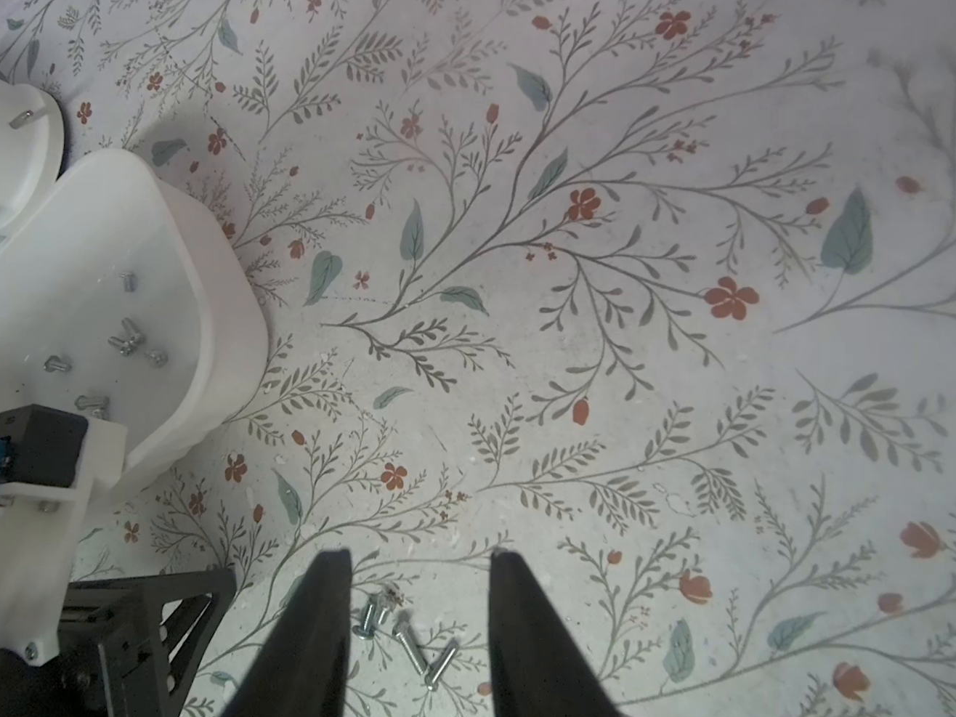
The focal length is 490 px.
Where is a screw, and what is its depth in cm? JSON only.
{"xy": [449, 650], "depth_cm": 23.8}
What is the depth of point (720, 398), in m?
0.212
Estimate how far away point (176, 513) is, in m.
0.310
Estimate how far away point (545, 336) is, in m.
0.241
